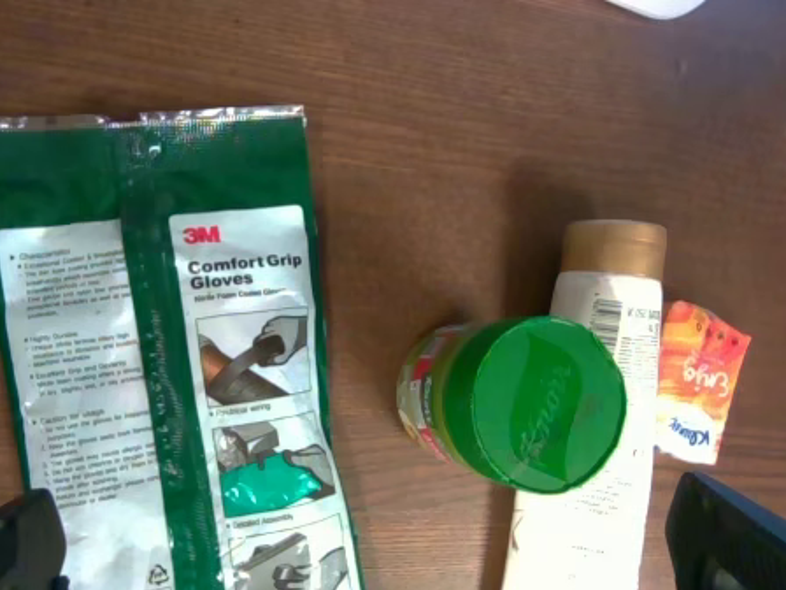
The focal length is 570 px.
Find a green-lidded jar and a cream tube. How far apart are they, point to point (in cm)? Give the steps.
Green-lidded jar: pixel (513, 397), depth ≈ 20.5 cm
Cream tube: pixel (574, 552), depth ≈ 27.5 cm
Offset across the image ≈ 9.9 cm
Depth offset = 27.5 - 20.5 = 7.0 cm
Straight-line distance = sqrt(offset across the image^2 + depth offset^2) = sqrt(9.9^2 + 7.0^2) = 12.1 cm
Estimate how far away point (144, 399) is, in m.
0.240
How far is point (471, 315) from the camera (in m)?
0.296
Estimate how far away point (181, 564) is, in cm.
23.9
